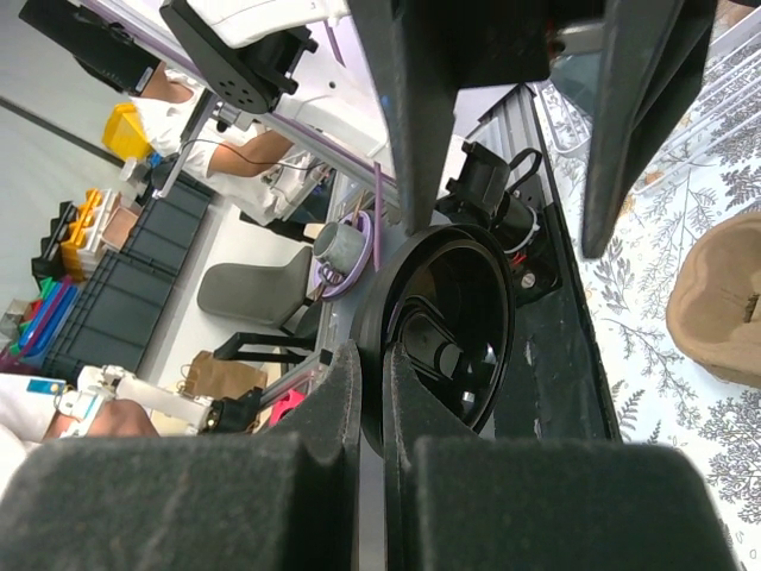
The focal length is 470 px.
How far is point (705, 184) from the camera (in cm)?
42.1
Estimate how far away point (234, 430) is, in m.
1.016
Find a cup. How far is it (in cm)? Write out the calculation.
Position in the image: (339, 243)
Opposite edges: (329, 265), (349, 226)
Span in the image = sqrt((349 - 329)^2 + (265 - 226)^2) = 44 px
Real span ≈ 8.5 cm
Depth = focal length * real span / span in the image = 470 * 8.5 / 44 = 90.8 cm
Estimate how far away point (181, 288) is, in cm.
246.1
